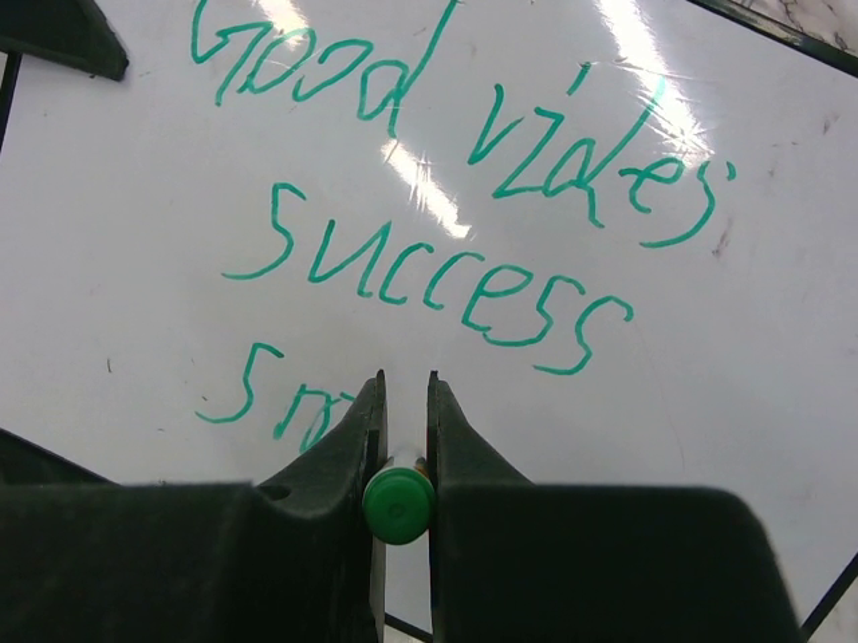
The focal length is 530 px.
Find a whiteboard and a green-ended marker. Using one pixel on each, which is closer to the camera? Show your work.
Whiteboard: pixel (594, 200), depth ≈ 20.7 cm
Green-ended marker: pixel (397, 494), depth ≈ 7.2 cm
Depths: 7.2 < 20.7
Closer to the camera: green-ended marker
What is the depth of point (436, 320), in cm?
22.4
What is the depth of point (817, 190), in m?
0.20
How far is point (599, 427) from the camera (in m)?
0.23
